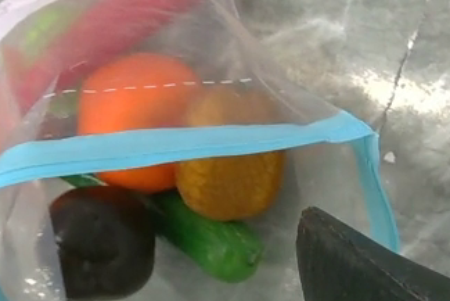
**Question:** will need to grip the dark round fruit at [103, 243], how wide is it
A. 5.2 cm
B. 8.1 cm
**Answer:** A

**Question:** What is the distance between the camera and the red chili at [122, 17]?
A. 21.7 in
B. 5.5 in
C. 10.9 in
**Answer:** C

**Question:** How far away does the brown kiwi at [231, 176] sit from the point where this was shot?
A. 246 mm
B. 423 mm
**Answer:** A

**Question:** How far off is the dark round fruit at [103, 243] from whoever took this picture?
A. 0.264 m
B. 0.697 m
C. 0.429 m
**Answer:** A

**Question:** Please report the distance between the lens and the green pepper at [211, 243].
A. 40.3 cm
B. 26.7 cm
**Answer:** B

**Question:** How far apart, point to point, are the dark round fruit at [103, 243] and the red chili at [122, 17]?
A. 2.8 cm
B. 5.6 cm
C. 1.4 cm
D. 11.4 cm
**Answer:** D

